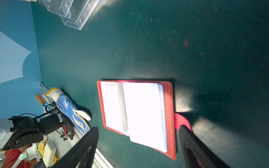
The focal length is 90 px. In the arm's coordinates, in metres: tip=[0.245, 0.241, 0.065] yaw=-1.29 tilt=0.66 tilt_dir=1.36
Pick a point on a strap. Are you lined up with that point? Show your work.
Strap: pixel (181, 120)
Spot straight below the gripper: (157, 114)
Gap right in the image ≈ 0.030 m
Gap up in the image ≈ -0.001 m
Image right, in the arm's axes = (cos(yaw), sin(yaw)) = (cos(-1.29), sin(-1.29)) = (0.277, -0.961)
Image up, in the arm's axes = (-sin(yaw), cos(yaw)) = (0.961, 0.277)
Move = gap right × image right + gap up × image up = 0.030 × (0.277, -0.961) + (-0.001) × (0.961, 0.277) = (0.007, -0.029) m
Goal = tip + move = (0.245, 0.241) + (0.007, -0.029) = (0.252, 0.212) m
Distance to move = √(0.007² + (-0.029)²) = 0.030 m
Lined up (within 0.02 m)? 0.030 ≥ 0.02, so no
